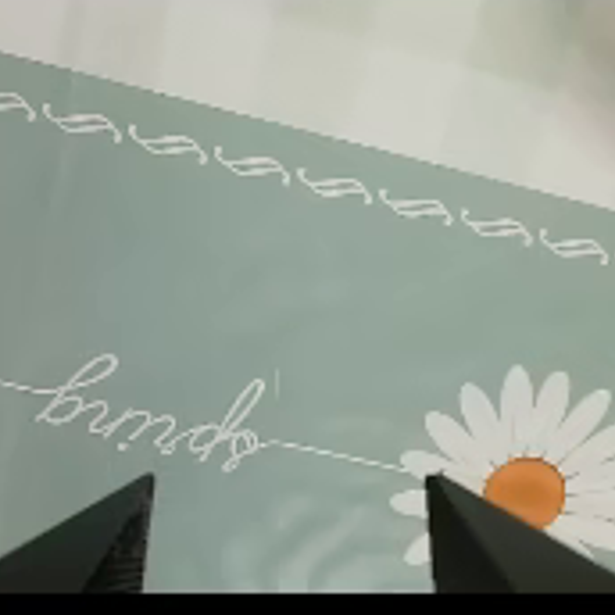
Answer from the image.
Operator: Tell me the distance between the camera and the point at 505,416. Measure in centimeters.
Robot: 37.3
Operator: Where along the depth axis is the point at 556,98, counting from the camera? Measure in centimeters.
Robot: 34.7
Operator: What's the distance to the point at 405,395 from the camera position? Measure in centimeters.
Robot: 36.8
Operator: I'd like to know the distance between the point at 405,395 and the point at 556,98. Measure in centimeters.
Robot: 14.0
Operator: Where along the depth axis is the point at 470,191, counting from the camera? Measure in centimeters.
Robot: 35.2
